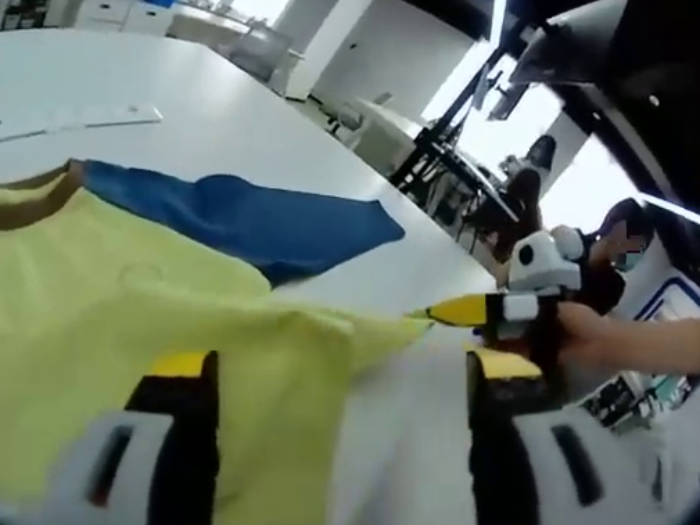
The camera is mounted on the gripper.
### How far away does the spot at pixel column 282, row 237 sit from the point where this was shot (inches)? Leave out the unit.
11.4

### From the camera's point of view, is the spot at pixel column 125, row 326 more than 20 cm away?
No.

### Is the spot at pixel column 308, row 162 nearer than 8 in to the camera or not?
No.

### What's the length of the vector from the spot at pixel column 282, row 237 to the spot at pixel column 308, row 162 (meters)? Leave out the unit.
0.225

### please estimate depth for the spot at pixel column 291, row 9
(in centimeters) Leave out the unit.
294.1

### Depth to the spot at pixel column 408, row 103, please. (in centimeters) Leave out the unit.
408.9

